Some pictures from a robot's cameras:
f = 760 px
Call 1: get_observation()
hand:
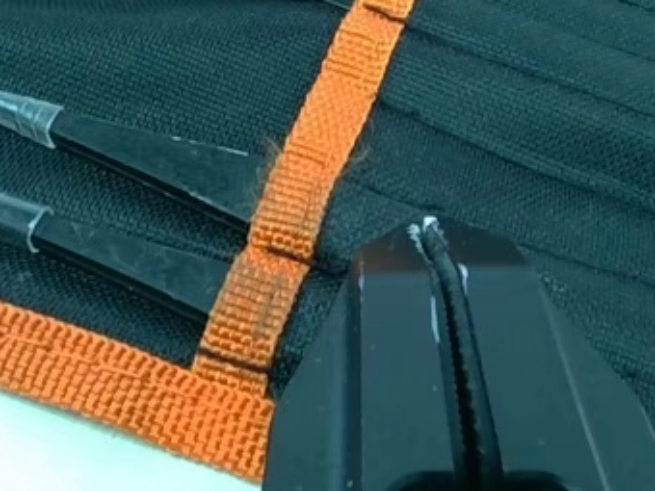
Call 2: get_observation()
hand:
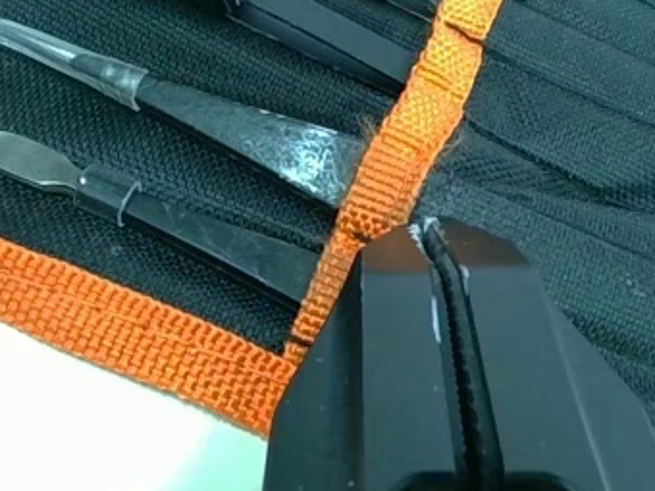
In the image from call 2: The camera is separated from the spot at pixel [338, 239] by 10.8 centimetres.
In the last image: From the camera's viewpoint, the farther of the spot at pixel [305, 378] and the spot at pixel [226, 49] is the spot at pixel [226, 49].
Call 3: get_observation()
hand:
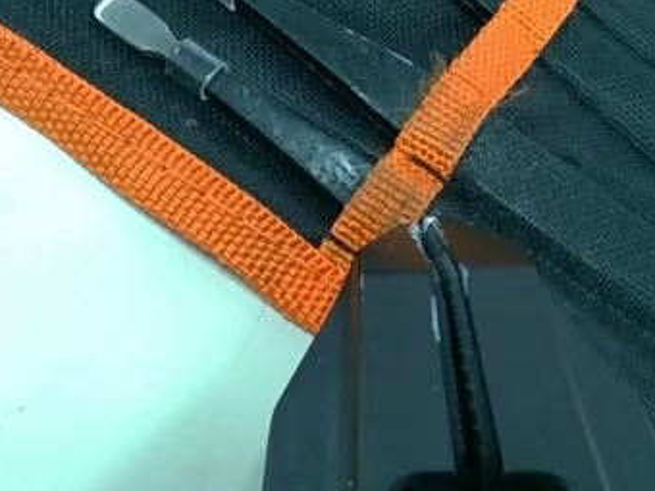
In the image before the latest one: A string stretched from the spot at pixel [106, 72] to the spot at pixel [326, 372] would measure 7.2 centimetres.
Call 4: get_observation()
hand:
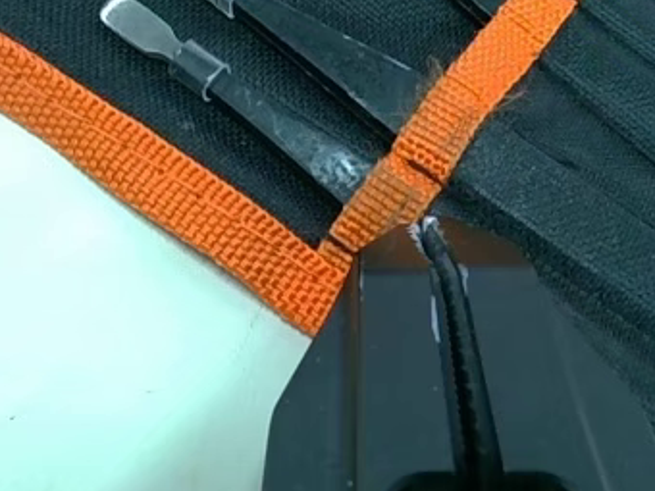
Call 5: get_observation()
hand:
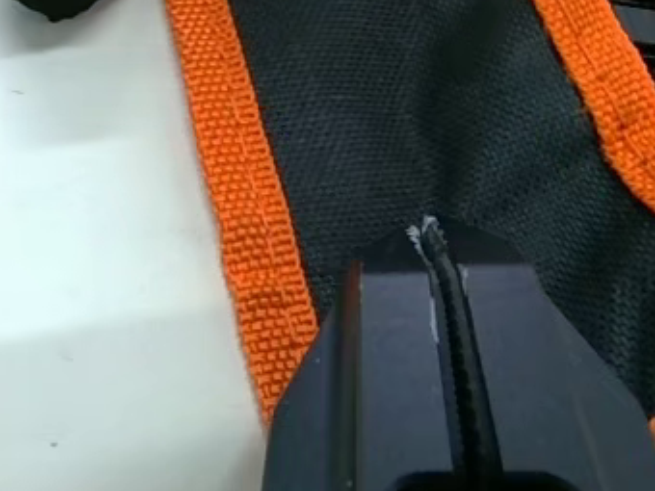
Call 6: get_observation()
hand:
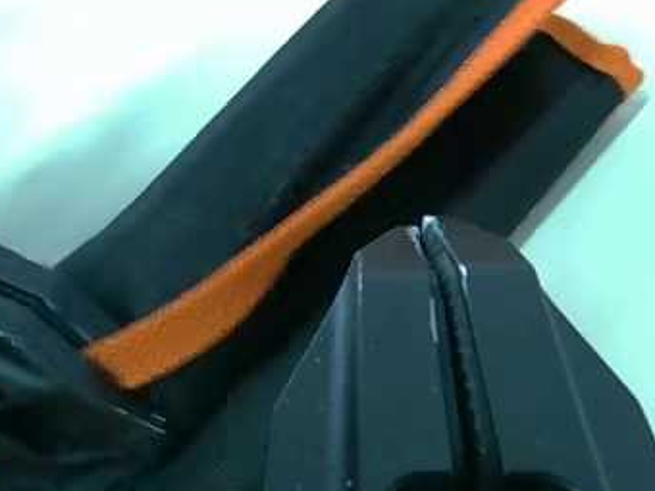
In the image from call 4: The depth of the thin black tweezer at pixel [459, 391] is 6.7 centimetres.
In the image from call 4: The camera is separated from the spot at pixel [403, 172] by 10.9 centimetres.
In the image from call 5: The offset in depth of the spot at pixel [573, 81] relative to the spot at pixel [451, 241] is 3.3 centimetres.
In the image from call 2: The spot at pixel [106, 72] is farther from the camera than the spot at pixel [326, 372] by 5.0 centimetres.
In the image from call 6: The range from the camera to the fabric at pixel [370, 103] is 17.3 centimetres.
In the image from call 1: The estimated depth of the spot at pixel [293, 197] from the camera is 11.2 centimetres.
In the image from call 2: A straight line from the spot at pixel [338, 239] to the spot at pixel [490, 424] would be 4.9 centimetres long.
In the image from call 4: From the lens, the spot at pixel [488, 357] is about 6.7 centimetres away.
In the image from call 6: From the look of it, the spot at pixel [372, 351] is 6.6 centimetres from the camera.
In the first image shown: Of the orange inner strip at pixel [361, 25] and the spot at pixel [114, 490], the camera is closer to the spot at pixel [114, 490].
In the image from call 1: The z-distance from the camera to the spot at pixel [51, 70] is 12.2 centimetres.
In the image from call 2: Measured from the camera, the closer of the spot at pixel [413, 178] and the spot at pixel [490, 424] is the spot at pixel [490, 424].
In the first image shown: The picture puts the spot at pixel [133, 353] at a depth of 10.1 centimetres.
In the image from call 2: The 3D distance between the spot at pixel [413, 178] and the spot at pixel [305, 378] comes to 5.1 centimetres.
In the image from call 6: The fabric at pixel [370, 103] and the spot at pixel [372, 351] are 11.4 centimetres apart.
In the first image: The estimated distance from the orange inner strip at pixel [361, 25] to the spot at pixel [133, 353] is 7.0 centimetres.
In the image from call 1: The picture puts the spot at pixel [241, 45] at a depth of 12.8 centimetres.
